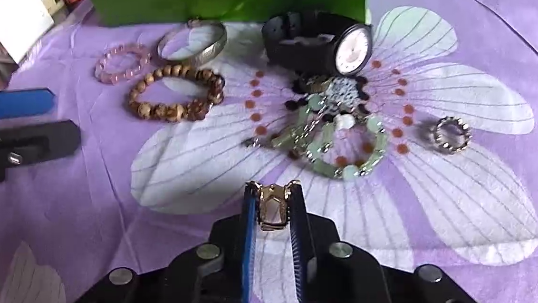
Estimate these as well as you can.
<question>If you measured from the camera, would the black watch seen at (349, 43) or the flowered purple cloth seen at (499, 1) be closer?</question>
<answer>black watch</answer>
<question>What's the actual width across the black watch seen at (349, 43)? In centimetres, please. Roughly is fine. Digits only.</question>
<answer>7</answer>
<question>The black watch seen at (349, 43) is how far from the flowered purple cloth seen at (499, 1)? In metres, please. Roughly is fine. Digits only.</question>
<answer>0.21</answer>
